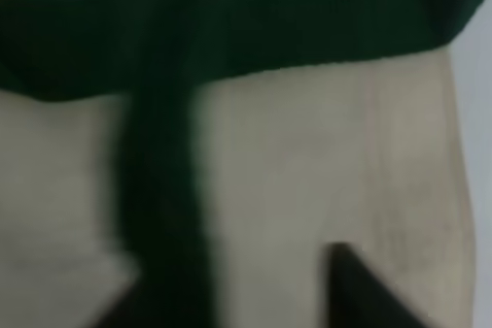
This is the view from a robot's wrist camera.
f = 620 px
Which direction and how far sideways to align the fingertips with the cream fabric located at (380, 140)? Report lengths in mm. I'd say 57mm right.
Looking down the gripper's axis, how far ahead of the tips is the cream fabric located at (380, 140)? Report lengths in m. 0.134m along the approach axis.
